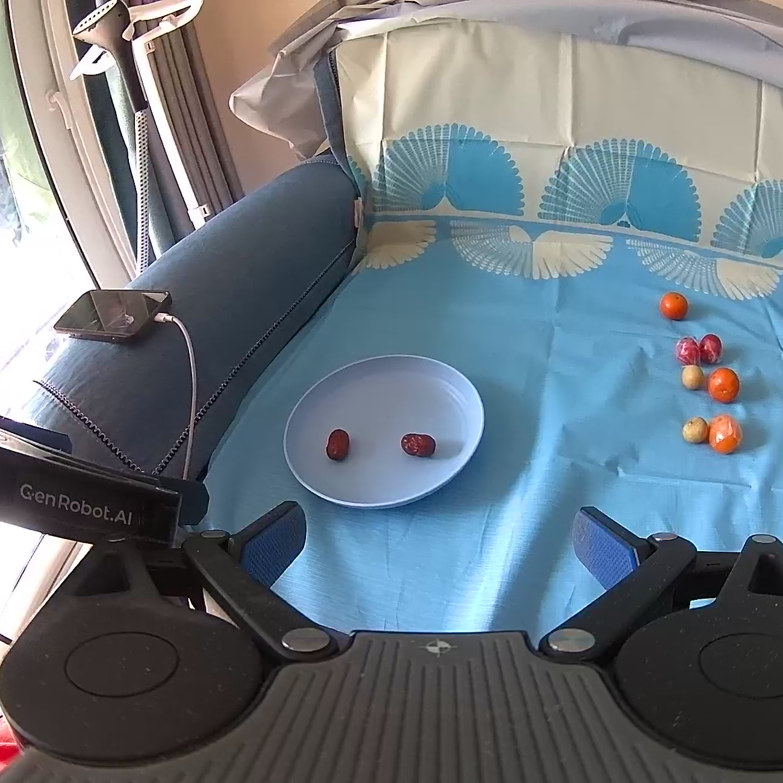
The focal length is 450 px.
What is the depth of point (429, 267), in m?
0.691
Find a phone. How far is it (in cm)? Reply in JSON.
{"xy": [114, 316], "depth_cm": 38.7}
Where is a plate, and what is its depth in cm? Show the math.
Position in the image: (382, 398)
Endpoints: (285, 431), (482, 431)
Size in pixels = 482 - 285 = 197 px
Real size: about 19.7 cm
Depth = focal length * real size / size in pixels = 450 * 19.7 / 197 = 45.0 cm
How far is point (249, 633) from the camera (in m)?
0.060
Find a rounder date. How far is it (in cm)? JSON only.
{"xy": [415, 444], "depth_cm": 41.5}
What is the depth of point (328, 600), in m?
0.334
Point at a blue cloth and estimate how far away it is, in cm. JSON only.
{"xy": [572, 365], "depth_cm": 49.9}
